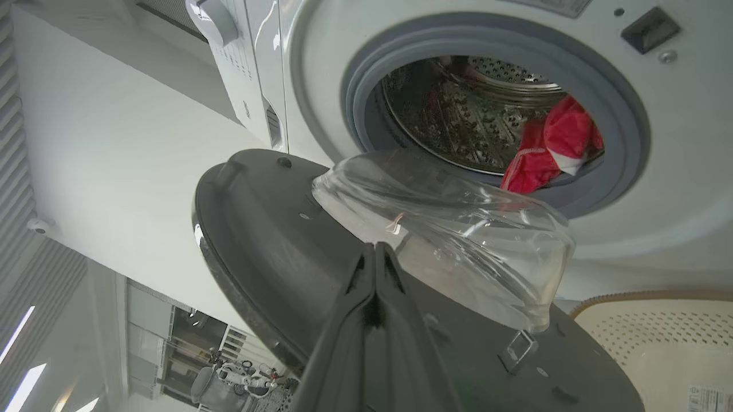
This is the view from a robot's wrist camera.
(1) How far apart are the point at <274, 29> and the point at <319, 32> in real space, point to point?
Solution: 2.2 inches.
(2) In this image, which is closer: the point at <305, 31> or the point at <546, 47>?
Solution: The point at <546, 47>.
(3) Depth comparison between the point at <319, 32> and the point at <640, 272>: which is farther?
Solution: The point at <640, 272>.
